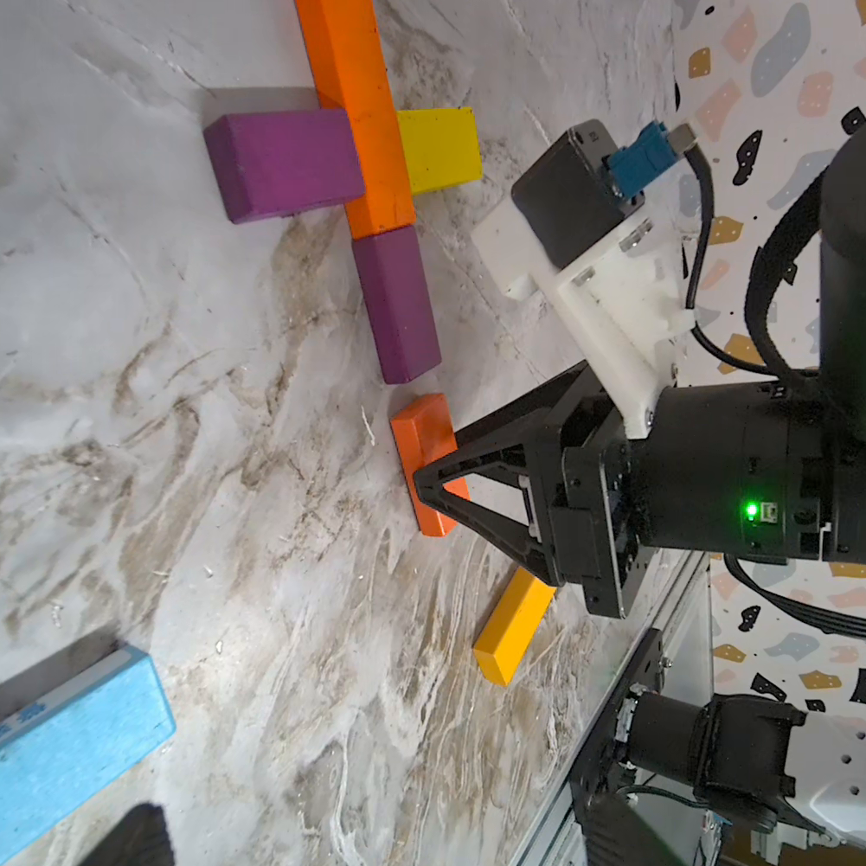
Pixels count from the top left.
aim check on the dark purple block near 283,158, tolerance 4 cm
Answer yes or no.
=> no
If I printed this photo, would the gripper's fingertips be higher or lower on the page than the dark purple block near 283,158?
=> lower
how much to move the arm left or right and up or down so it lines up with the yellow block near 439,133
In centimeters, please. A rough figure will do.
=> right by 3 cm; up by 11 cm
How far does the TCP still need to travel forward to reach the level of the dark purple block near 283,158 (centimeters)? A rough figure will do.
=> 17 cm
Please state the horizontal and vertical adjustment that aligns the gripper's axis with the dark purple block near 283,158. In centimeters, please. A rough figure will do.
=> left by 3 cm; up by 9 cm
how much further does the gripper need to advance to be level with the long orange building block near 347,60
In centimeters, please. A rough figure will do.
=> 21 cm
